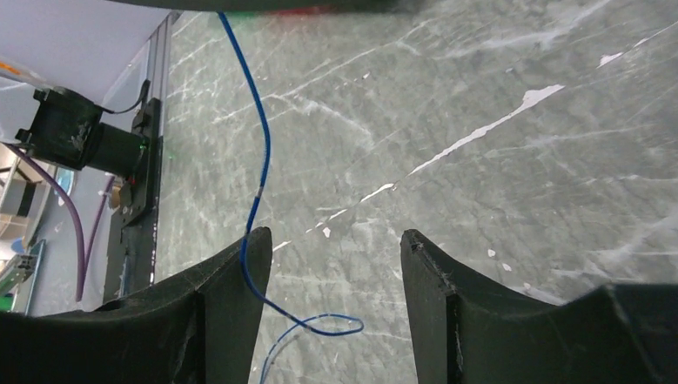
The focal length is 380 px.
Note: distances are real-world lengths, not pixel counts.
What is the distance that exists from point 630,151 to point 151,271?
0.46m

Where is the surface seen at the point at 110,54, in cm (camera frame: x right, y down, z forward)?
(-43.5, -26.2, 72.5)

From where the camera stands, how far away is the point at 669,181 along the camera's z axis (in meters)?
0.16

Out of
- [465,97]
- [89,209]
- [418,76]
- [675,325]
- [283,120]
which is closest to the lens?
[675,325]

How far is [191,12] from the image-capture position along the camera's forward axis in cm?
61.9

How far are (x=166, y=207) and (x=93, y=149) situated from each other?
12.5 centimetres

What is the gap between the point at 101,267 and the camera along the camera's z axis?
0.54m

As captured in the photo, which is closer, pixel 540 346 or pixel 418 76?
pixel 540 346

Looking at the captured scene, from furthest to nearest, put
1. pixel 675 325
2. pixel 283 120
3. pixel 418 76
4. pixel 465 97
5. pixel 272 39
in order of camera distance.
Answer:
pixel 272 39 → pixel 283 120 → pixel 418 76 → pixel 465 97 → pixel 675 325

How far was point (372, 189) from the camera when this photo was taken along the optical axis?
0.27 m

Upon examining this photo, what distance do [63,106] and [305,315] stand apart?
0.39m

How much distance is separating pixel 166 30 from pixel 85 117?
27.9cm

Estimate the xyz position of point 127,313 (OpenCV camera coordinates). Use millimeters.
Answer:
(-38, 22, 69)

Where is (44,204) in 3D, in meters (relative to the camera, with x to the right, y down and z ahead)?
(-0.620, 0.026, 0.808)

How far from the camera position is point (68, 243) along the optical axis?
26.31 inches

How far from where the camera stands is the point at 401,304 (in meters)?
0.23

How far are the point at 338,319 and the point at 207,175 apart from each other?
246mm

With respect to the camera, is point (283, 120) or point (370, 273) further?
point (283, 120)

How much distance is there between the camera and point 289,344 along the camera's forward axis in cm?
27.4

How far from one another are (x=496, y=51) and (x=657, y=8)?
79 millimetres

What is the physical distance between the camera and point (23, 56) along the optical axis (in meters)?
0.70

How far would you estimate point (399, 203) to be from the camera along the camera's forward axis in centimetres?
24.8

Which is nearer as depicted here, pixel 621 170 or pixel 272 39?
pixel 621 170
